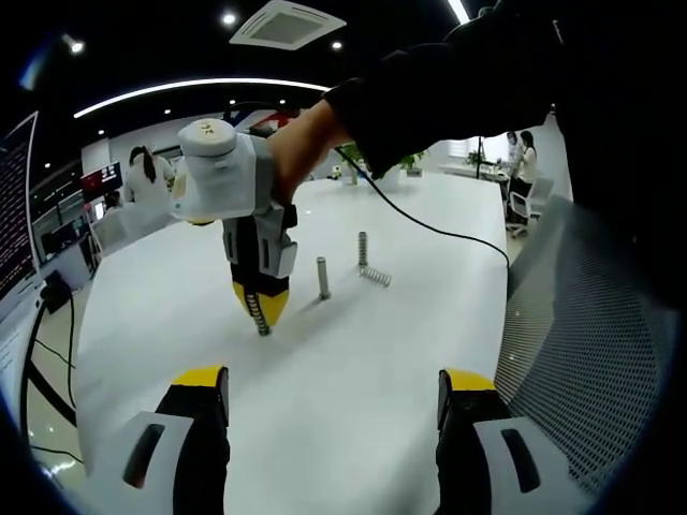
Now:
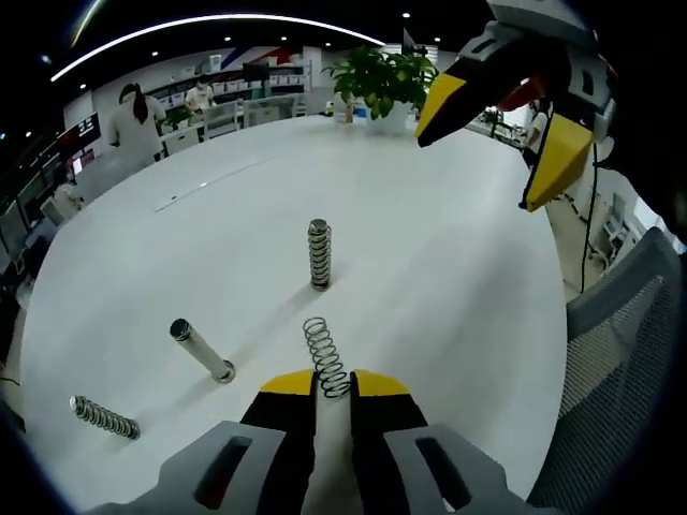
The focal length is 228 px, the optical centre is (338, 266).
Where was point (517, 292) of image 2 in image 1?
[467, 261]
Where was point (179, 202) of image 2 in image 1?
hidden
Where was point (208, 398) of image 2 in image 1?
[317, 305]
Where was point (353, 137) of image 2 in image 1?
[358, 196]
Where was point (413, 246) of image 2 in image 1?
[405, 249]
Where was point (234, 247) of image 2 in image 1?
[309, 255]
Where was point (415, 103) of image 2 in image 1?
[404, 164]
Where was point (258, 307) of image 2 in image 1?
[333, 274]
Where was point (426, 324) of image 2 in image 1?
[414, 273]
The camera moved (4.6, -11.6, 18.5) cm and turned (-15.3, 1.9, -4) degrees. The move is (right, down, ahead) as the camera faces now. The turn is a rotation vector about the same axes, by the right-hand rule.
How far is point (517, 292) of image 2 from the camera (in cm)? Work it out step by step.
Match in image 1: (467, 261)
Lens distortion: too large to triangulate
Depth ≈ 17.6 cm
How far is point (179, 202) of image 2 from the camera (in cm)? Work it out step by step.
Match in image 1: hidden, so can't triangulate
Depth ≈ 31.3 cm
